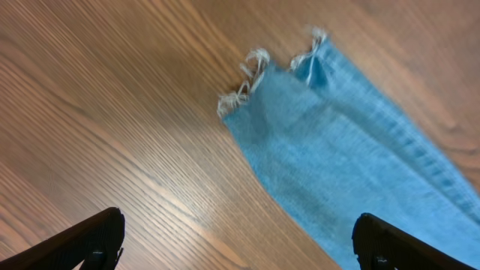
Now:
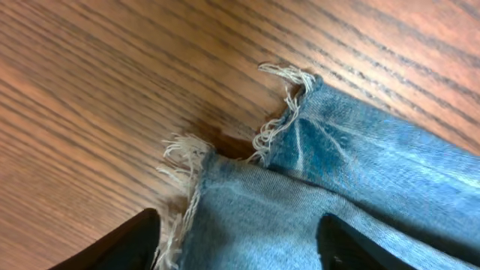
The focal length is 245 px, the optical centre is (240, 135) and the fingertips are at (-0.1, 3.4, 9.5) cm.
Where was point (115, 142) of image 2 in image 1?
[222, 45]
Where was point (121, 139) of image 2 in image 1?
[226, 45]
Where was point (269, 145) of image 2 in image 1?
[298, 65]
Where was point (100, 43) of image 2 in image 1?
out of view
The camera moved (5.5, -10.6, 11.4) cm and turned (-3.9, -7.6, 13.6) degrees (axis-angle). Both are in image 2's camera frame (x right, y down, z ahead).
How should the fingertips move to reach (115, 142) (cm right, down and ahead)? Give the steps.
In image 1: (222, 45)
Lens distortion: small
Without the rotation = (222, 45) rotated by (3.9, 7.6, -13.6) degrees = (231, 29)
Parallax in x = 231 - 115 = 116 px
Pixels from centre = 231 - 240 = -9 px
Depth = (focal length * move right - pixels from centre * move ahead) / parallax = (245 * 5.5 - (-9) * 11.4) / 116 = (1347.5 - (-102.6)) / 116 = 1450.1 / 116 = 12.5 cm
Right of the camera = (x - centre x) * depth / focal length = (115 - 240) * 12.5 / 245 = -6.4 cm
Down from the camera = (y - centre y) * depth / focal length = (142 - 135) * 12.5 / 245 = 0.4 cm
Offset = (right, down, depth) - fingertips = (-6.4, 0.4, 12.5) - (-0.1, 3.4, 9.5) = (-6.3, -3.0, 3.0) cm
If I closed now, would that point be between the fingertips? no
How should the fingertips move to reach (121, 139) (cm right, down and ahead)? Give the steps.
In image 1: (226, 45)
Lens distortion: small
Without the rotation = (226, 45) rotated by (3.9, 7.6, -13.6) degrees = (235, 28)
Parallax in x = 235 - 121 = 114 px
Pixels from centre = 235 - 240 = -5 px
Depth = (focal length * move right - pixels from centre * move ahead) / parallax = (245 * 5.5 - (-5) * 11.4) / 114 = (1347.5 - (-57)) / 114 = 1404.5 / 114 = 12.3 cm
Right of the camera = (x - centre x) * depth / focal length = (121 - 240) * 12.3 / 245 = -6.0 cm
Down from the camera = (y - centre y) * depth / focal length = (139 - 135) * 12.3 / 245 = 0.2 cm
Offset = (right, down, depth) - fingertips = (-6.0, 0.2, 12.3) - (-0.1, 3.4, 9.5) = (-5.9, -3.2, 2.8) cm
If I closed now, would that point be between the fingertips? no
